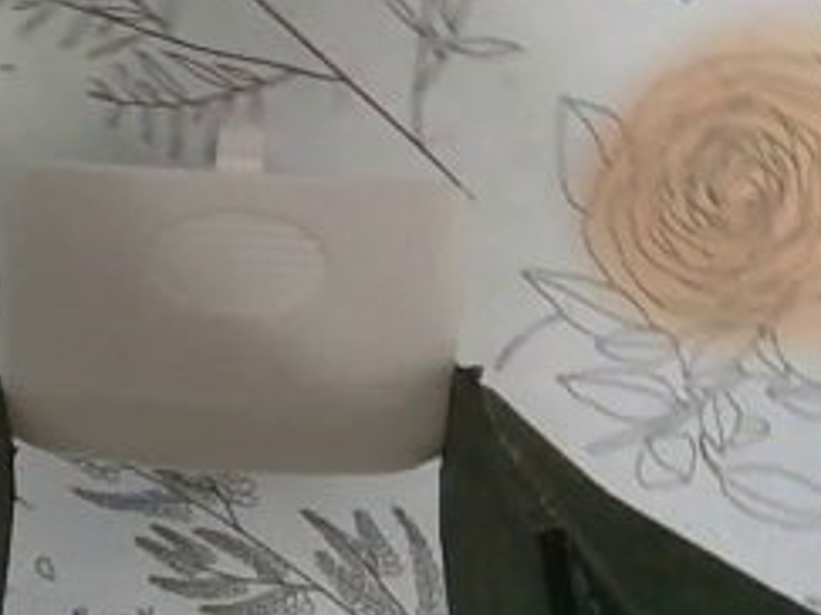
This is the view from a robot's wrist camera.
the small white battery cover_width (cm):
3.5
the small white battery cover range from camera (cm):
14.7
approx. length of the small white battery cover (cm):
5.1
